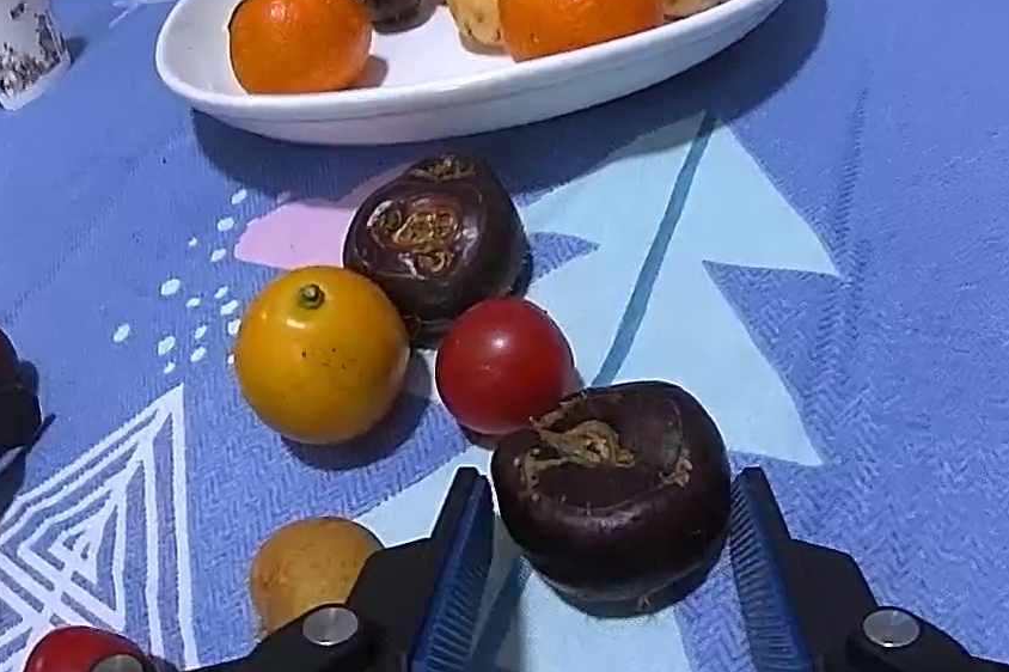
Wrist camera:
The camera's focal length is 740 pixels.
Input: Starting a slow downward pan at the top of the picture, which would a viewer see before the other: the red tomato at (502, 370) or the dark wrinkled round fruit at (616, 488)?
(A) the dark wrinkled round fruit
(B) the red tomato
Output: B
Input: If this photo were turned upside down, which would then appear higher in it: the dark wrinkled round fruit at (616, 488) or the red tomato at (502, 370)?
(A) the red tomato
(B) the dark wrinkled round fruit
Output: B
